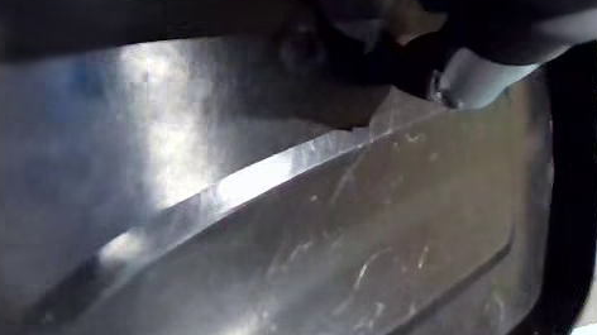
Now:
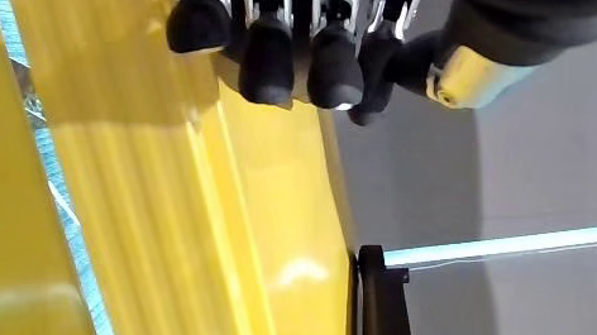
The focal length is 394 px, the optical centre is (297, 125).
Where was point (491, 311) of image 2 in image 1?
out of view
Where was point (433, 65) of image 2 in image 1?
on the gripper
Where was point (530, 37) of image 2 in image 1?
on the gripper
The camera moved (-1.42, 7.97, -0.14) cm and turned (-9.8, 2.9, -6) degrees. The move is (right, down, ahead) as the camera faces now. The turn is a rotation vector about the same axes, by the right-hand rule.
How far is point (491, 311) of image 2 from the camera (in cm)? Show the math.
Same point in image 1: out of view, so can't triangulate
Depth ~ 76.6 cm
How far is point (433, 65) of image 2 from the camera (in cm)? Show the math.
Same point in image 1: it moves with the camera, so can't triangulate
Depth ~ 9.6 cm
